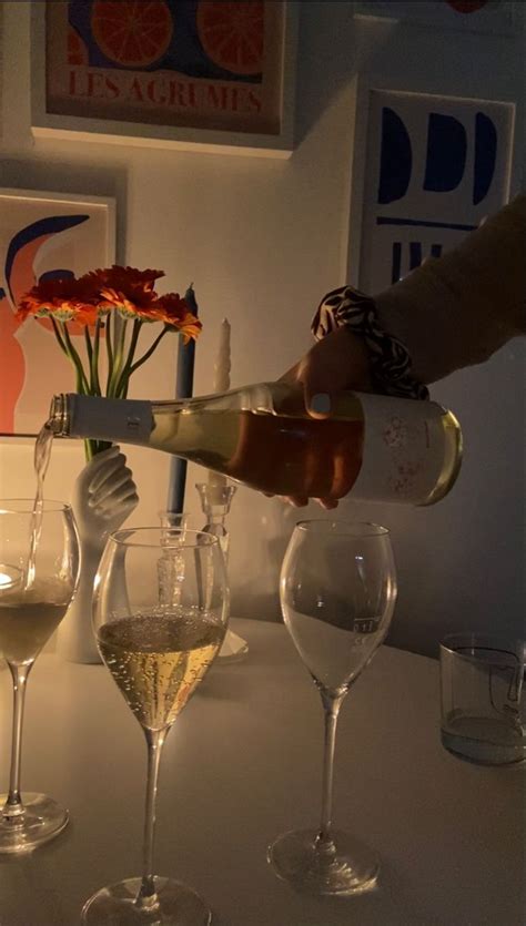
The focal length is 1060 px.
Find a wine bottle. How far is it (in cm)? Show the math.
Pixel: (287, 439)
Endpoints: (51, 413), (461, 456)
Size in pixels = sqrt((461 - 51)^2 + (456 - 413)^2) = 412 px
True size: about 30.9 cm
Distance = focal length * true size / size in pixels = 1060 * 30.9 / 412 = 79.5 cm
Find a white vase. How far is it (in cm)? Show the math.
Pixel: (94, 527)
Endpoints: (72, 660), (114, 445)
Size in pixels = sqrt((114 - 72)^2 + (660 - 445)^2) = 219 px
True size: about 19.3 cm
Distance = focal length * true size / size in pixels = 1060 * 19.3 / 219 = 93.4 cm
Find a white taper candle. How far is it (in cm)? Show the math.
Pixel: (221, 383)
Endpoints: (216, 485), (225, 318)
Size in pixels = sqrt((225 - 216)^2 + (485 - 318)^2) = 167 px
True size: about 15.6 cm
Distance = focal length * true size / size in pixels = 1060 * 15.6 / 167 = 99.0 cm
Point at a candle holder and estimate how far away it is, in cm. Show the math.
Pixel: (215, 526)
Endpoints: (211, 479), (233, 661)
Size in pixels = sqrt((233 - 211)^2 + (661 - 479)^2) = 183 px
True size: about 17.3 cm
Distance = focal length * true size / size in pixels = 1060 * 17.3 / 183 = 100.2 cm
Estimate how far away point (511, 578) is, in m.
1.231
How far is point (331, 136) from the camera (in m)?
1.126
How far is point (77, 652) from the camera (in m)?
0.932
